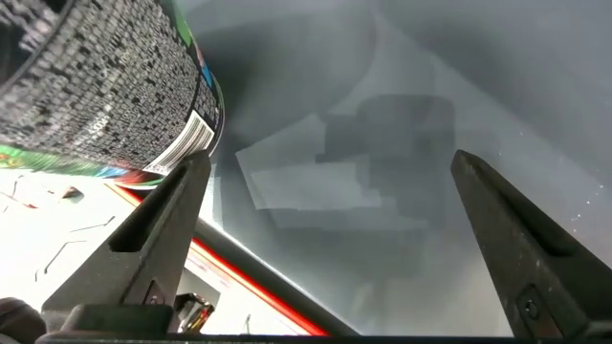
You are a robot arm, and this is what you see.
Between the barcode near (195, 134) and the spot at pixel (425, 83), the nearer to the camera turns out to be the barcode near (195, 134).
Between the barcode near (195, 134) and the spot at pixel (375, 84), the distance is 10 centimeters.
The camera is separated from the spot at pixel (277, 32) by 16 centimeters.
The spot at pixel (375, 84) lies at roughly 16 centimeters from the camera.
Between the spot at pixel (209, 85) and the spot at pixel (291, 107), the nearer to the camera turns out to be the spot at pixel (209, 85).
